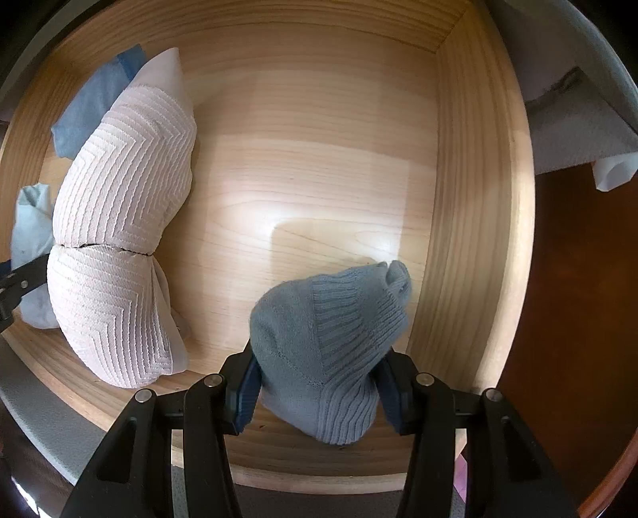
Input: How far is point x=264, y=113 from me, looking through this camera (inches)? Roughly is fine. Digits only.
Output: 5
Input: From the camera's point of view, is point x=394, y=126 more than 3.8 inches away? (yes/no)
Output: yes
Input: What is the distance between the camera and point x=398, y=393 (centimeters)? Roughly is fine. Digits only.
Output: 7
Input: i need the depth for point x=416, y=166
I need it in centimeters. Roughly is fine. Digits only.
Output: 13
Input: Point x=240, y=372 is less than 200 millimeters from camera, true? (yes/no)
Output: yes
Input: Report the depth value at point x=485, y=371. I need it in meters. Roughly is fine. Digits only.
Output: 0.07
